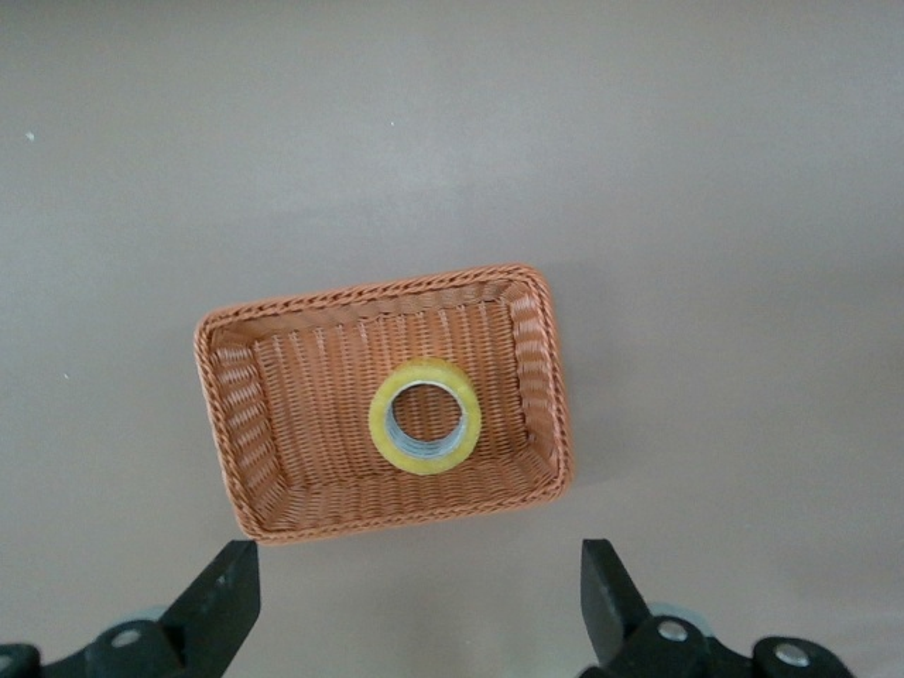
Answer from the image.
How far does the hand need to go straight ahead to be even with the tape at pixel <425, 458>?
=> The approach-axis offset between the TCP and the tape at pixel <425, 458> is 37.5 cm.
